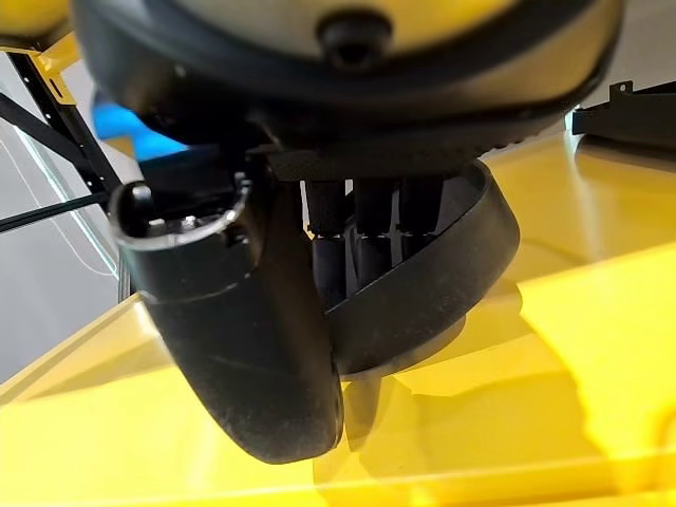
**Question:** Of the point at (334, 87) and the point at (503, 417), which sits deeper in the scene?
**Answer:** the point at (503, 417)

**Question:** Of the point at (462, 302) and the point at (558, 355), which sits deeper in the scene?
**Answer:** the point at (558, 355)

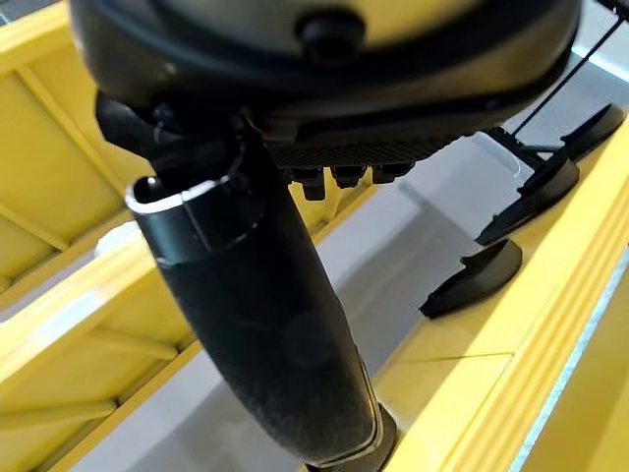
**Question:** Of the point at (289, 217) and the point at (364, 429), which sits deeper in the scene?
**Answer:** the point at (364, 429)

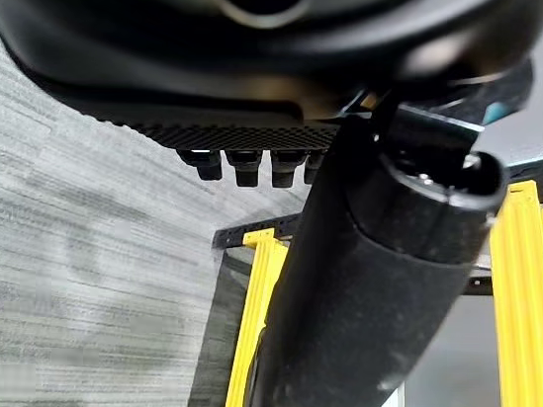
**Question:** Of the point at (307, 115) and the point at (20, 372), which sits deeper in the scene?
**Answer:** the point at (20, 372)

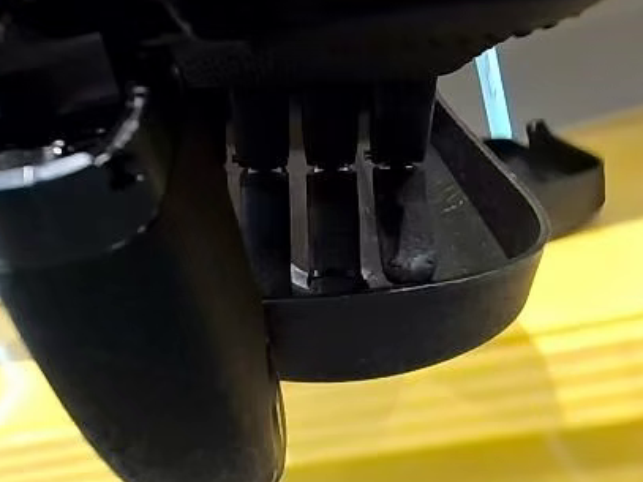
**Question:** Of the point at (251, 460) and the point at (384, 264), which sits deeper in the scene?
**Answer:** the point at (384, 264)

